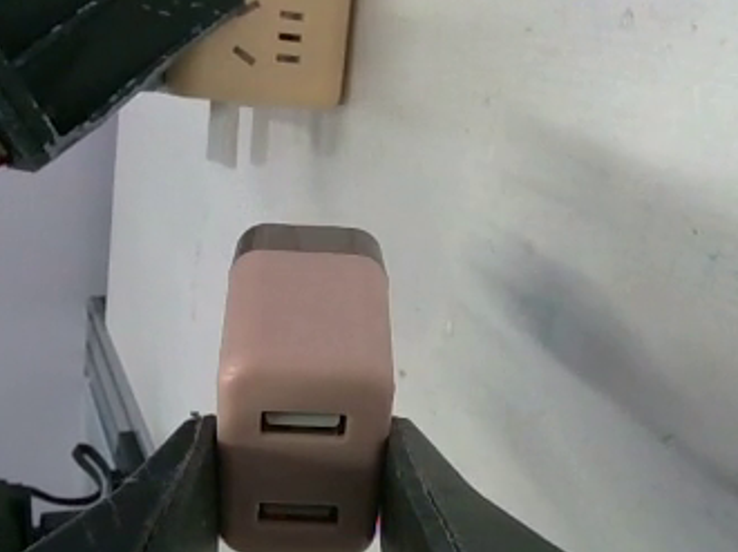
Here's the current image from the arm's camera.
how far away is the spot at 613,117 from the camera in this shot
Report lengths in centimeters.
About 17.8 cm from the camera.
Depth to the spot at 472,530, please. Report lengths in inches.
3.7 in, roughly.
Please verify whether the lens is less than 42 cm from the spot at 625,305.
yes
